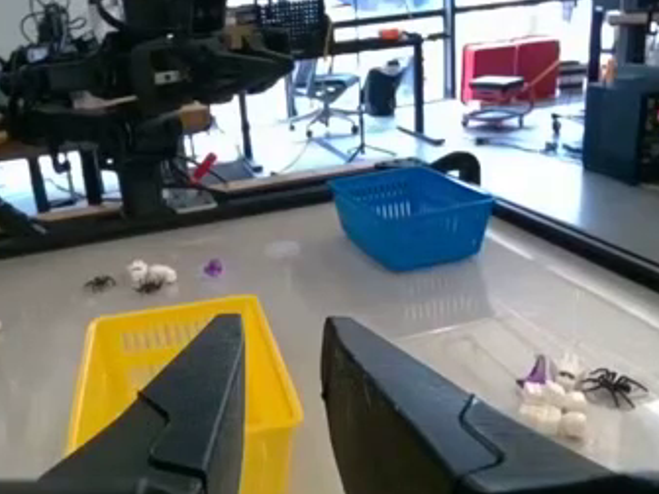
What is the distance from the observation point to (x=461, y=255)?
0.606 metres

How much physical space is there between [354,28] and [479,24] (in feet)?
2.621

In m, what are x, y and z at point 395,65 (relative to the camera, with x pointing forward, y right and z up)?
(4.025, 0.389, 1.119)

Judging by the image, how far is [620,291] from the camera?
53.1cm

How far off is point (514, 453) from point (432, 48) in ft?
14.429

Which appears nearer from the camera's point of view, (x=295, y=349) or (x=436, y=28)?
(x=295, y=349)

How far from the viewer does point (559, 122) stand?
4102 mm

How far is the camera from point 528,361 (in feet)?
1.438

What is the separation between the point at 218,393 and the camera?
0.247ft

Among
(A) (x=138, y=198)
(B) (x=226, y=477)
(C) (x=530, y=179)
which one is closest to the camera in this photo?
(B) (x=226, y=477)

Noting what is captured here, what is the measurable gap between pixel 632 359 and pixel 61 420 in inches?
14.36

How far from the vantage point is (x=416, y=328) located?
0.483 m

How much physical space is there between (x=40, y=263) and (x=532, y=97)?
160.07 inches

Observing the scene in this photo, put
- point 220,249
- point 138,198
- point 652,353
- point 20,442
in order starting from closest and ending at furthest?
point 20,442, point 652,353, point 220,249, point 138,198

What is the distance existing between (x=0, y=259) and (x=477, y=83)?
388.0 centimetres

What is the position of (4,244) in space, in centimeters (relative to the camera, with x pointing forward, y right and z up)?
(69.9, -37.8, 0.3)

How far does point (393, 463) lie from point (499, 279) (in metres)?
0.503

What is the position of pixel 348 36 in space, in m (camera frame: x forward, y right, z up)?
(4.112, 0.105, 1.343)

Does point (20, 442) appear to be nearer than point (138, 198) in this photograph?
Yes

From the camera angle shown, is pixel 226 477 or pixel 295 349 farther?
pixel 295 349

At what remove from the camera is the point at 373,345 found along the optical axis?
95mm

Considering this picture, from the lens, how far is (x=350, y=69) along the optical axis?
4145 millimetres

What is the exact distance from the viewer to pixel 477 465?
6.4 cm
